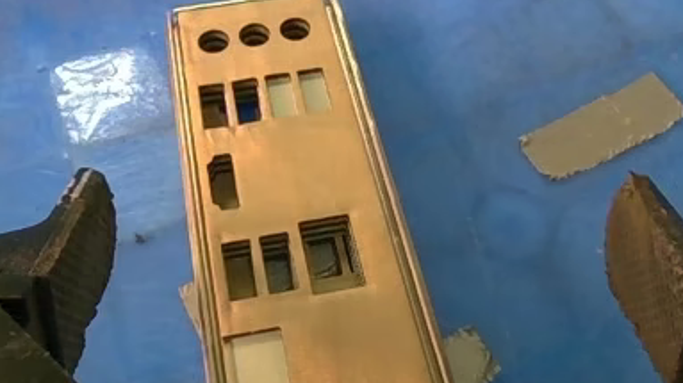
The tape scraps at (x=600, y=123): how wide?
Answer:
I'd estimate 1.7 cm.
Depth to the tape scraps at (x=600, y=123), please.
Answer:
20.9 cm from the camera.
